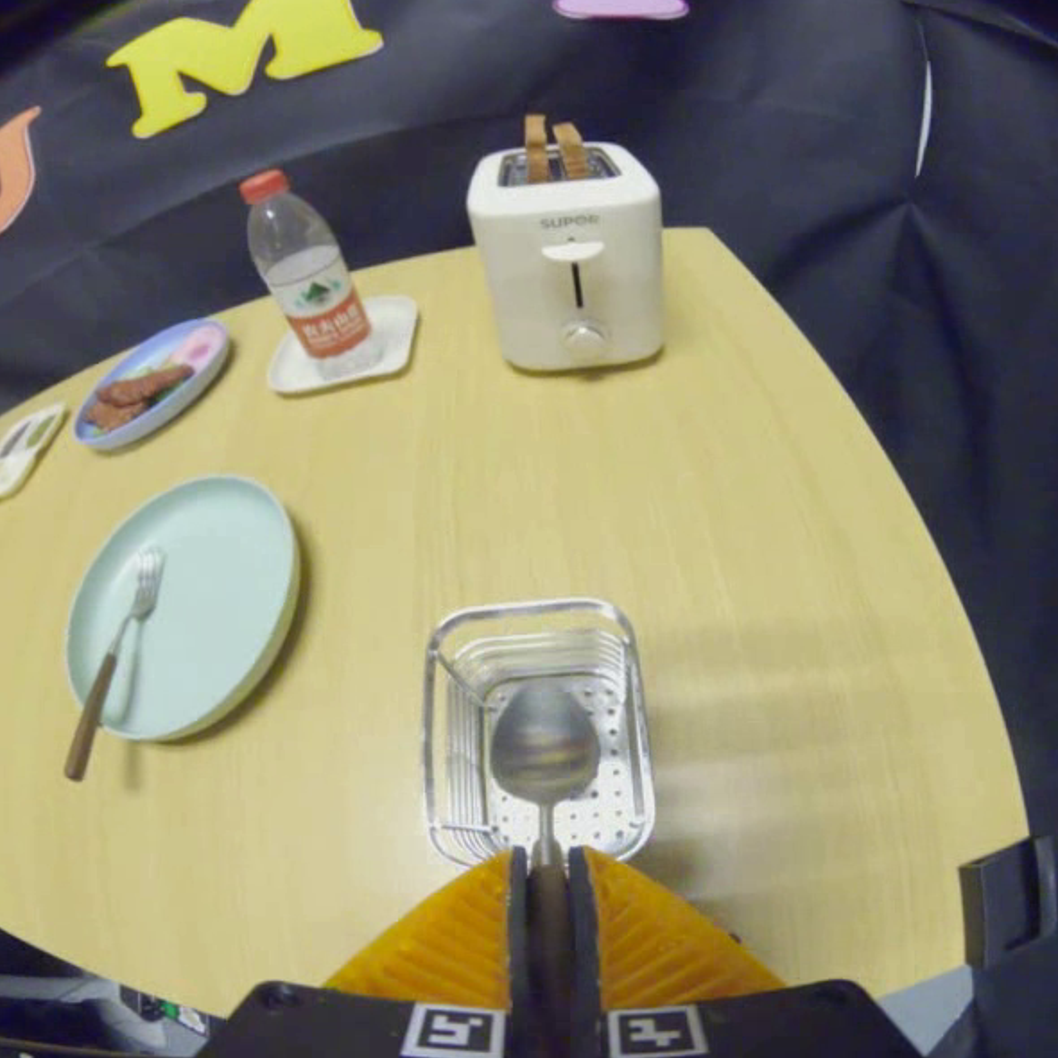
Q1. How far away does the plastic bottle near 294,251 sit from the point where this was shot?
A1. 12.1 inches

